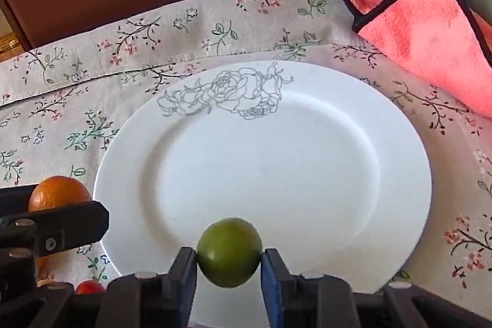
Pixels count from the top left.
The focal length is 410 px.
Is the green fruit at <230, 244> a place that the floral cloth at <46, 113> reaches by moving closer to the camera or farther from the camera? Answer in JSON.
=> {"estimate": "closer"}
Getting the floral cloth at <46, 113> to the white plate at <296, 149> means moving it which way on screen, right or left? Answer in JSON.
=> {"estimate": "right"}
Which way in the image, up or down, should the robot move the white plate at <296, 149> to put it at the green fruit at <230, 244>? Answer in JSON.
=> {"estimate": "down"}
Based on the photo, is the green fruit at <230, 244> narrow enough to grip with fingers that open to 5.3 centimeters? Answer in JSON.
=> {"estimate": true}
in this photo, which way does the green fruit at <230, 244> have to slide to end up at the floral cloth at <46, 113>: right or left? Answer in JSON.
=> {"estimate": "left"}
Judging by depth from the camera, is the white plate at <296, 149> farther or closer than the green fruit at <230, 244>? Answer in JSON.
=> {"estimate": "farther"}
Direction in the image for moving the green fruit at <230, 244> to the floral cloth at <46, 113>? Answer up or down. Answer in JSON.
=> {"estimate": "up"}
